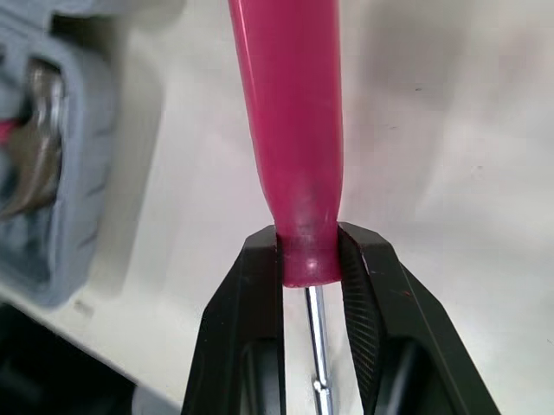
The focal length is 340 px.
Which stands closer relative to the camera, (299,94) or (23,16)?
(299,94)

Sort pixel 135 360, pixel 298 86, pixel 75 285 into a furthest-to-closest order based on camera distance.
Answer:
pixel 135 360 → pixel 75 285 → pixel 298 86

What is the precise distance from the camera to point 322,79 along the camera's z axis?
7.4 cm

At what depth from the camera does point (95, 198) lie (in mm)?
138

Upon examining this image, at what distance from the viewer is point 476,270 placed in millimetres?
106

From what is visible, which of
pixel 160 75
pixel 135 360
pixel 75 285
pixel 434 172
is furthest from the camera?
pixel 135 360

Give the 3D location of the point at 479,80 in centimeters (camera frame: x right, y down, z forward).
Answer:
(5.4, -3.5, 9.0)

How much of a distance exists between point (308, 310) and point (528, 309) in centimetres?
7.0

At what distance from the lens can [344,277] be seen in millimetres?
93

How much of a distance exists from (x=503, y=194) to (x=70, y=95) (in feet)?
0.47

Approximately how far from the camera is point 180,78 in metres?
0.12

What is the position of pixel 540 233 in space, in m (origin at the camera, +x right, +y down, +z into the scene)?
(0.076, 0.007, 0.097)

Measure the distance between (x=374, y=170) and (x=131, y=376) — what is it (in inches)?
7.38

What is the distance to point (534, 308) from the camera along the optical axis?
10.4 centimetres

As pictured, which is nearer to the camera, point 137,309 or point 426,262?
point 426,262

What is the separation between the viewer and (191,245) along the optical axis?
0.15 metres

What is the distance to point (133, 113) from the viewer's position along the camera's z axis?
0.431ft

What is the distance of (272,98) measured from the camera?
2.94 inches

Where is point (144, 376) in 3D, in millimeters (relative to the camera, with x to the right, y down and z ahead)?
(-78, 97, 194)

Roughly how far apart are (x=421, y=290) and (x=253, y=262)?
35 mm

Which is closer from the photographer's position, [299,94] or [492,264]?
[299,94]

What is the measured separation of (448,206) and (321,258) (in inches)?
1.75

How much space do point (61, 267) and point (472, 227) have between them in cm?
16.6
